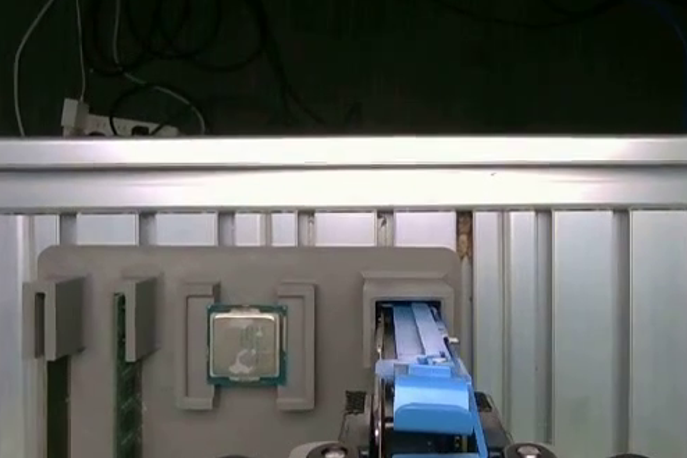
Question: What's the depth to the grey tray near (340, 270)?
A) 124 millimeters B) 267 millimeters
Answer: B

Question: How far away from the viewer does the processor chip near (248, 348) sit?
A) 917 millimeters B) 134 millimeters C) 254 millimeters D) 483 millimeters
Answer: C

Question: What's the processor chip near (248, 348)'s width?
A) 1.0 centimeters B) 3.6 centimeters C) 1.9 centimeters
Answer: B

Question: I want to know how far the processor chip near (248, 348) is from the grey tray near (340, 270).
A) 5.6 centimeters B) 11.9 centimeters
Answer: A

